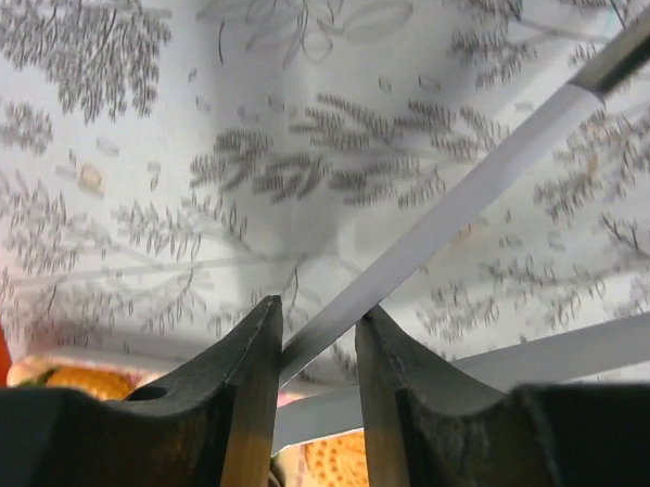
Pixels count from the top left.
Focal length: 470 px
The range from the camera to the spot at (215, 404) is 2.6 inches.
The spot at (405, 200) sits 6.2 inches from the camera.
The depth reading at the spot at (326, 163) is 6.2 inches.
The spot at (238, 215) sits 6.7 inches from the camera.
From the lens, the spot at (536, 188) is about 5.9 inches away.
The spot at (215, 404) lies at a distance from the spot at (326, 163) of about 4.1 inches.
